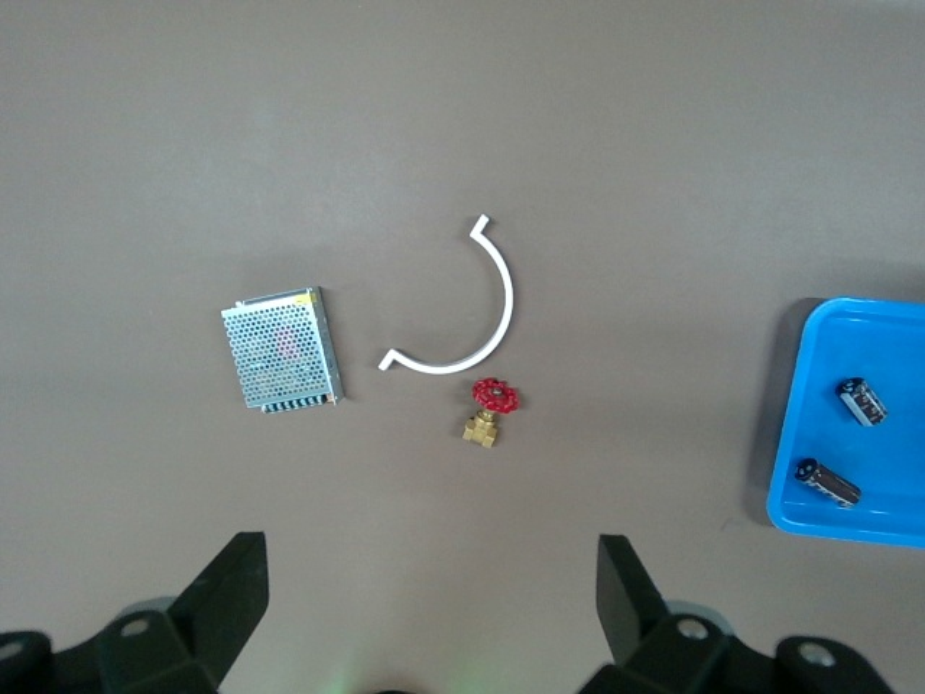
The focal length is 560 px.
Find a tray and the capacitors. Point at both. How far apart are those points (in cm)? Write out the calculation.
Tray: at (810, 420), depth ≈ 61.5 cm
Capacitors: at (863, 401), depth ≈ 57.9 cm
Offset across the image ≈ 4.1 cm
Depth offset = 61.5 - 57.9 = 3.6 cm
Straight-line distance = √(offset across the image² + depth offset²) = √(4.1² + 3.6²) = 5.5 cm
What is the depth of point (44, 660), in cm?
9.8
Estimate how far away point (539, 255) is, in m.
0.602
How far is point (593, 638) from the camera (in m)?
0.684
